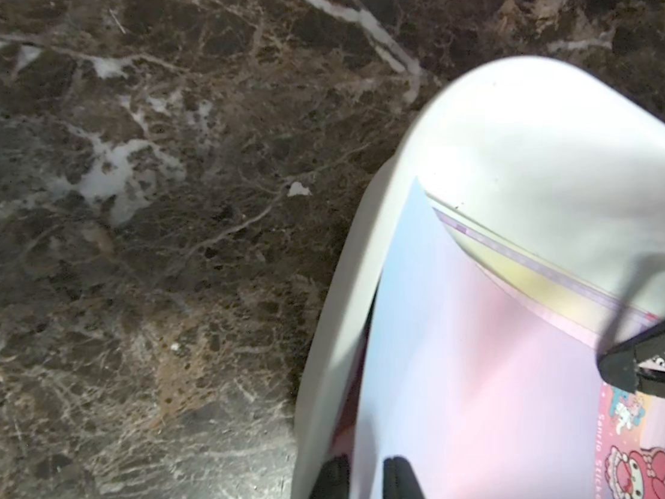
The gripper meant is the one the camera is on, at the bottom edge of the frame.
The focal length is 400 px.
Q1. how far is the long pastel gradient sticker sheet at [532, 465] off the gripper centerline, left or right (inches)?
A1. 3.1 in to the right.

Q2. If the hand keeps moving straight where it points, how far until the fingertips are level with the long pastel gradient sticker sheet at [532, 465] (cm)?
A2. 6.0 cm.

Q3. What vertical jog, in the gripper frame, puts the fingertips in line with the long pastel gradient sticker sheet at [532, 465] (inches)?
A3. 3.1 in down.

